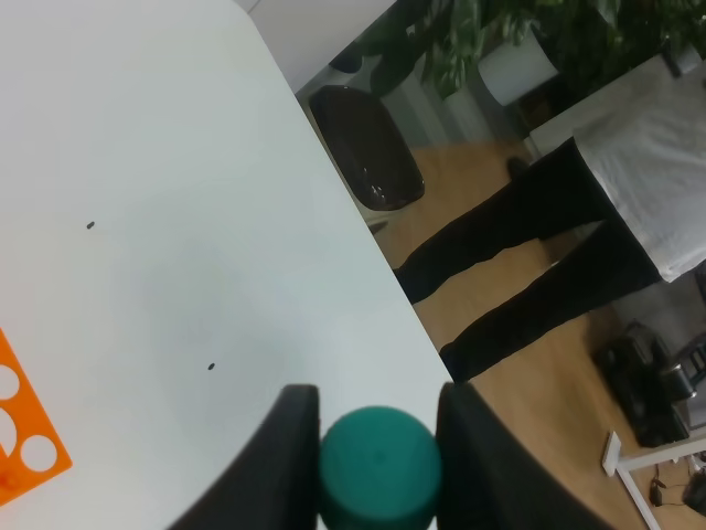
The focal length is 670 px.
distance the spot at 428,189 to the spot at 393,257 (feet) = 1.8
the spot at 505,155 depth value (feet) = 11.3
camera-to-spot at 633,307 distance (feet) = 11.1
